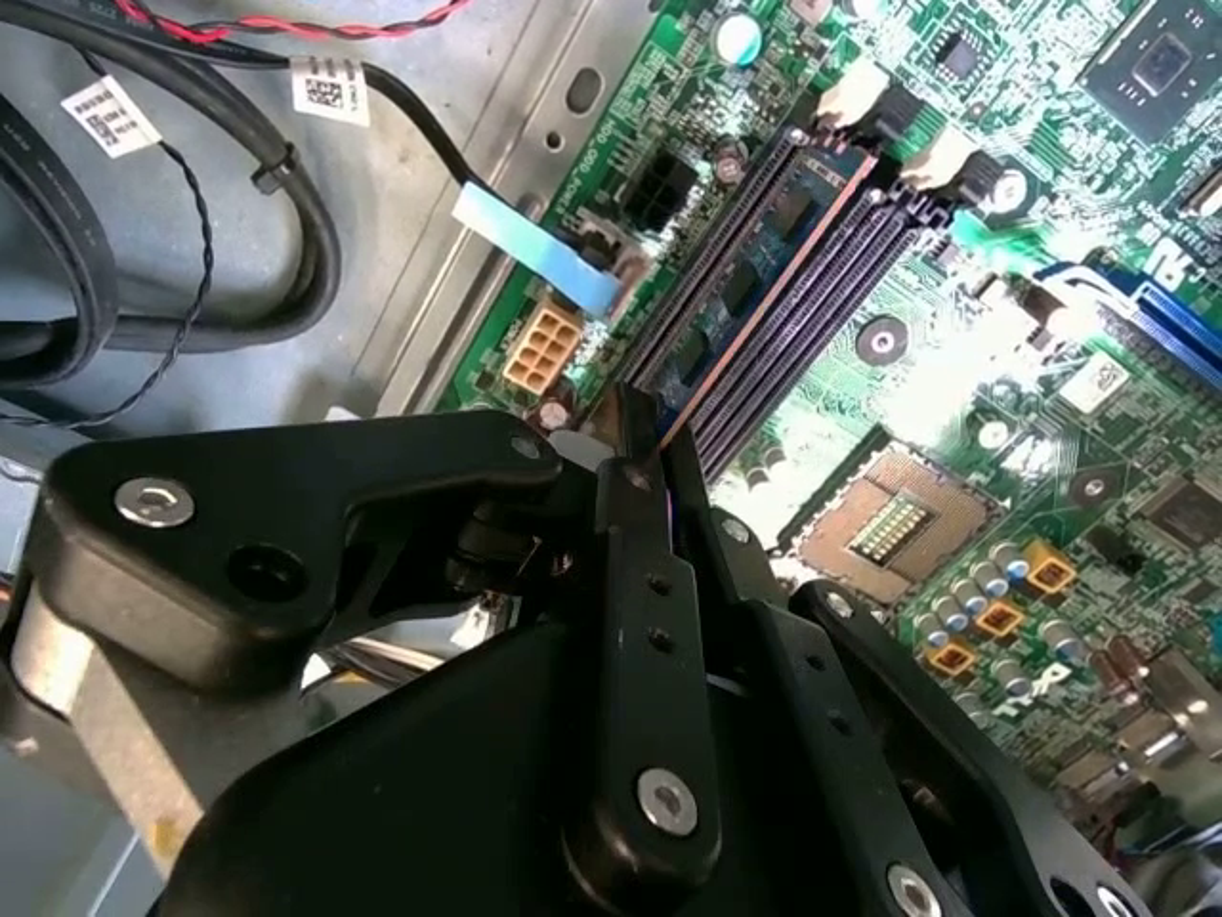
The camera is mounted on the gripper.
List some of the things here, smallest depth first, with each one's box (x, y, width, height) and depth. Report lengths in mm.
black cable: [0, 96, 118, 292]; 138 mm
black cable: [0, 0, 342, 388]; 141 mm
blue RAM module: [649, 136, 227, 298]; 157 mm
green motherboard: [443, 0, 779, 797]; 190 mm

